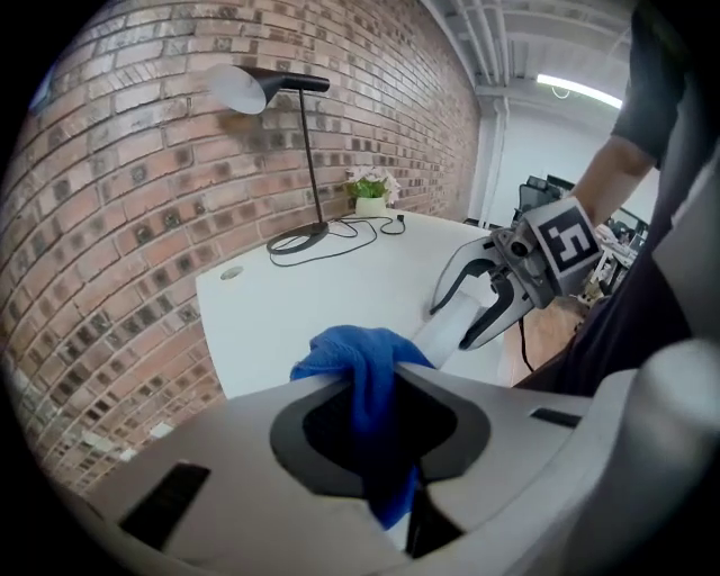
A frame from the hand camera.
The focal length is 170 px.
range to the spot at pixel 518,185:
86 inches
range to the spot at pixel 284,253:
16 inches
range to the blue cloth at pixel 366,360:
4 inches
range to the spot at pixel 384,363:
4 inches
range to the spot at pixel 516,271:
6 inches
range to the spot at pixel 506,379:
6 inches
